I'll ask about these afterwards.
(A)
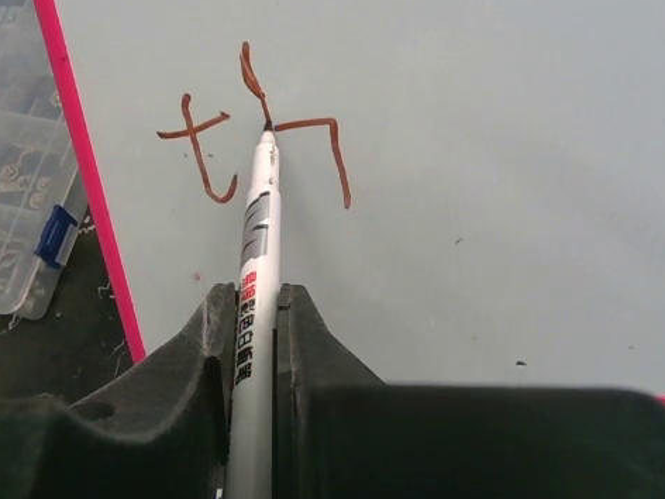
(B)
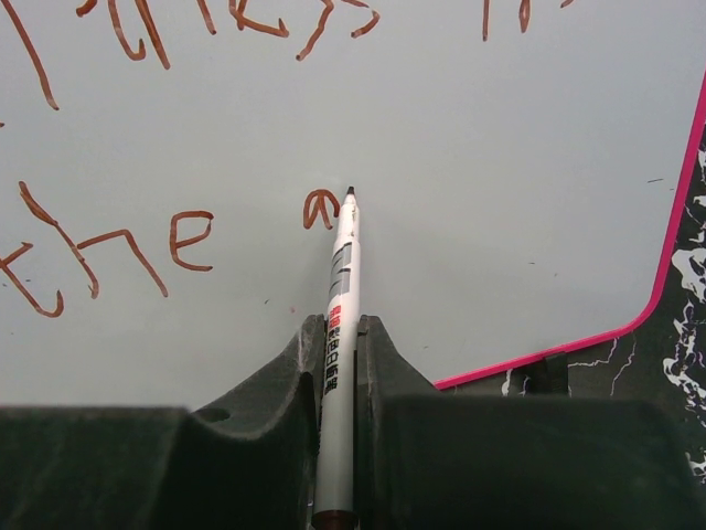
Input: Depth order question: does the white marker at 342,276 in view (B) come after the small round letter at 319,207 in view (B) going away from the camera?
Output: No
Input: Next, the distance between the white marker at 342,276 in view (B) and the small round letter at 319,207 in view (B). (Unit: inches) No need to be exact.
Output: 2
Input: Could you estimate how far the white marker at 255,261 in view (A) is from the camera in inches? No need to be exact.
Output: 6
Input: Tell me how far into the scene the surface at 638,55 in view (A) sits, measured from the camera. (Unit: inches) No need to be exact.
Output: 7
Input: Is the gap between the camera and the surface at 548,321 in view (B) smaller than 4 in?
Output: No
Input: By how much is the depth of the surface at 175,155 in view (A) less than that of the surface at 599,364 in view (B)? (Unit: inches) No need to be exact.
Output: 4
